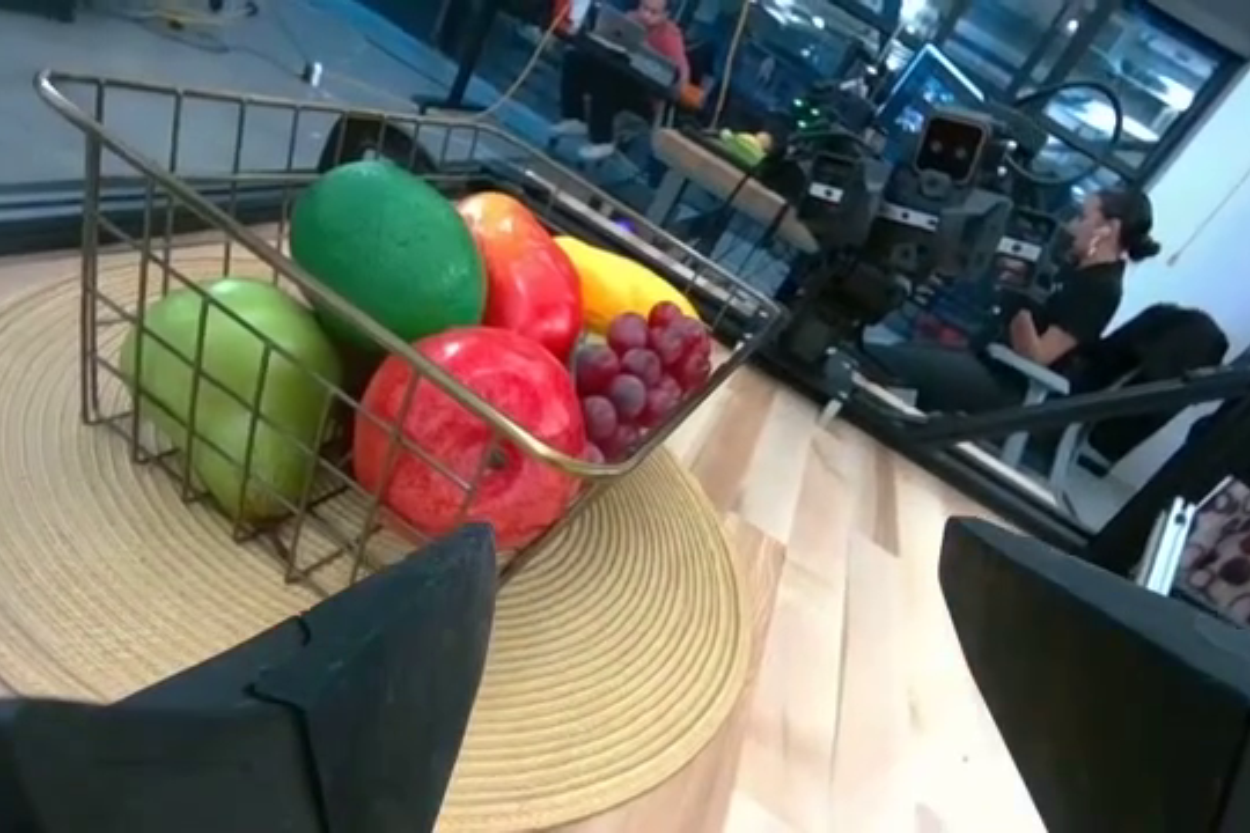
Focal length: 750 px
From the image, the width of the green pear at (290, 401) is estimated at 7 cm.
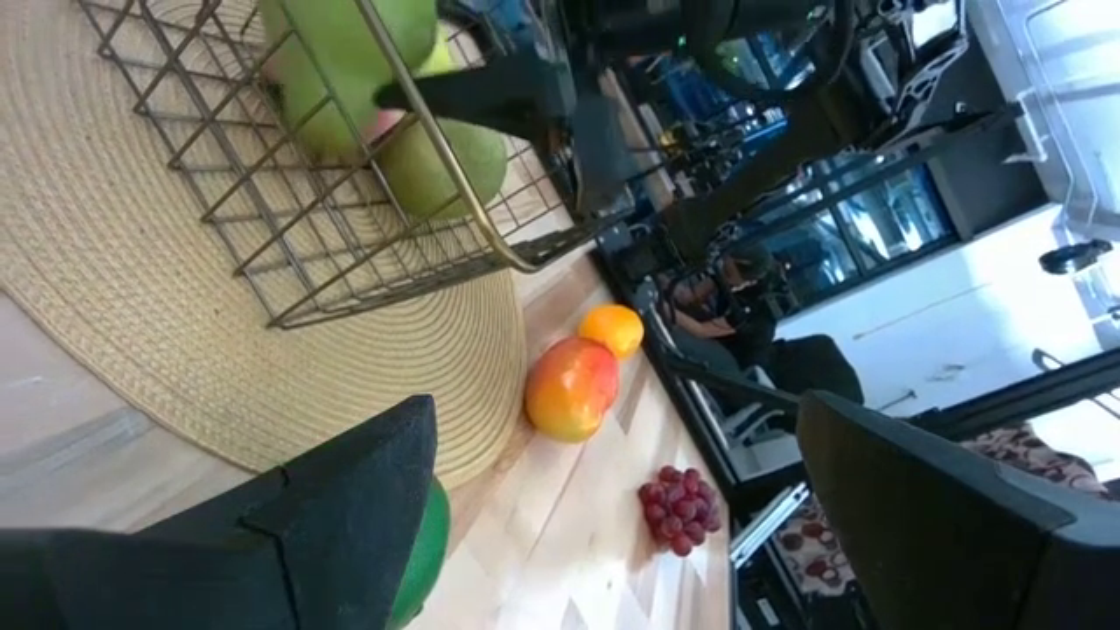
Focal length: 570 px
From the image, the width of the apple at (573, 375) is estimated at 6 cm.
